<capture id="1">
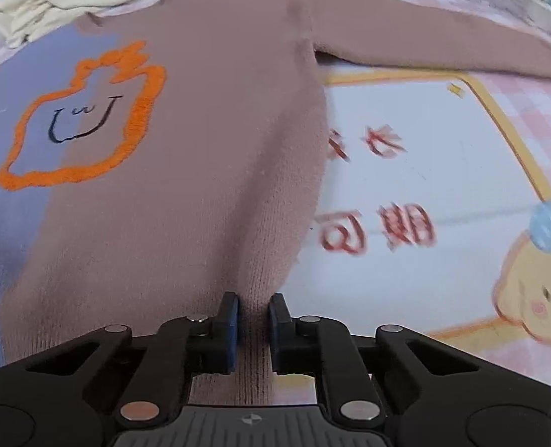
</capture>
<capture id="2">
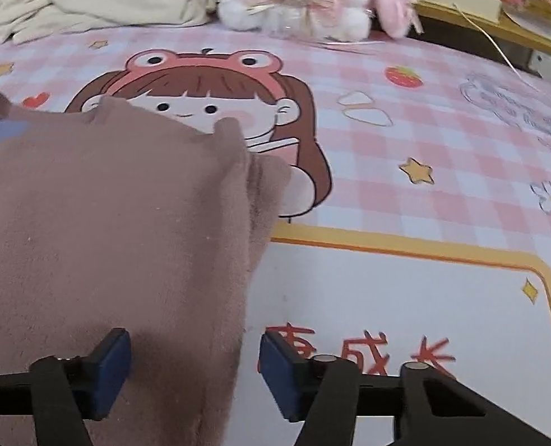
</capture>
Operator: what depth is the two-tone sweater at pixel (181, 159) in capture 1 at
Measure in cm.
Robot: about 20.4 cm
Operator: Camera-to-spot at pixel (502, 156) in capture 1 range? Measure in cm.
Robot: about 21.1 cm
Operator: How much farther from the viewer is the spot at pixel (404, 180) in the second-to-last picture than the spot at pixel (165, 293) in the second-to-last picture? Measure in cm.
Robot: about 5.1 cm
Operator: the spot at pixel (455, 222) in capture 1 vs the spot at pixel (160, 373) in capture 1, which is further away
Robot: the spot at pixel (455, 222) in capture 1
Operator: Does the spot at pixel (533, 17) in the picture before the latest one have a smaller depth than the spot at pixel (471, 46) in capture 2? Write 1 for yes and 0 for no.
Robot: 1
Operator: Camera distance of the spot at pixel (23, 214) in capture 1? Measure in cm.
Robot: about 18.6 cm
